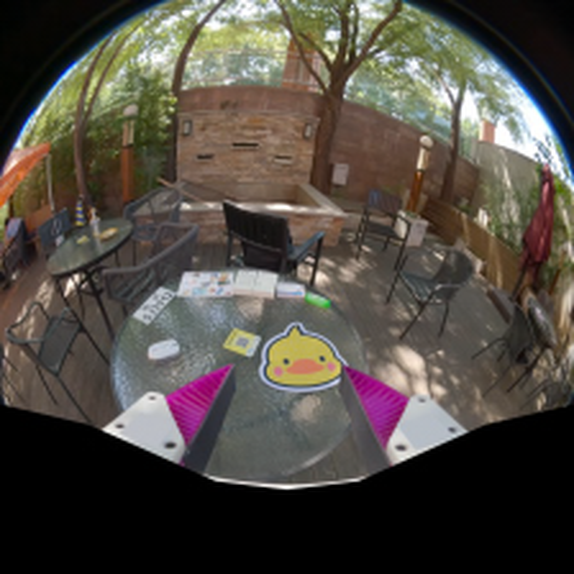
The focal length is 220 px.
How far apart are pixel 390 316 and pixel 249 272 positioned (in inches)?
61.85

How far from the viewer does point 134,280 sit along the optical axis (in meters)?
1.150

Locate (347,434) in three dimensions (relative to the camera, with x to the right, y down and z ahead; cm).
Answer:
(14.4, 35.5, 43.7)

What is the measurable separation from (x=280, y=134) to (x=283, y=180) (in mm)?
946

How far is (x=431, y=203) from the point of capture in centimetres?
453.1

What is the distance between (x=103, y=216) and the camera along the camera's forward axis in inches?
131.25

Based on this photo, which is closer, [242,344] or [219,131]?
[242,344]

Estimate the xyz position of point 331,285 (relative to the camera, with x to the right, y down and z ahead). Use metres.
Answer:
(0.445, -0.006, 2.223)

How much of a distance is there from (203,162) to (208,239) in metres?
2.030

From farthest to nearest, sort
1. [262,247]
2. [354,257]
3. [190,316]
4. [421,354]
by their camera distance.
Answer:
[354,257]
[421,354]
[262,247]
[190,316]

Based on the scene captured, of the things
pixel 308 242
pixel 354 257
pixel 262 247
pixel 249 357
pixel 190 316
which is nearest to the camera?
pixel 249 357

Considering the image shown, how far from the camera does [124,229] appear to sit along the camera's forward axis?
116.4cm

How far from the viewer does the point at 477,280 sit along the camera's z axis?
2930 mm

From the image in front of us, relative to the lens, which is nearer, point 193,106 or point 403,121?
point 193,106

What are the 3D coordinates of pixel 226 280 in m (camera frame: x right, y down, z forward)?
(-0.237, -0.022, 0.856)

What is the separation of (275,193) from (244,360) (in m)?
4.107

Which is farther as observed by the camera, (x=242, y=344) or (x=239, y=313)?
(x=239, y=313)

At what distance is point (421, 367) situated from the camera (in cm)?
145.6

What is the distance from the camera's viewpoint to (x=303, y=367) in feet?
1.920

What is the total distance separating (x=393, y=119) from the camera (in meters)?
3.485

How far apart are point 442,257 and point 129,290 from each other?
4501 mm

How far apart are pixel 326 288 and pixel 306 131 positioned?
3.127 m

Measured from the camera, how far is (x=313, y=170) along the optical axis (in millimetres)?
3922
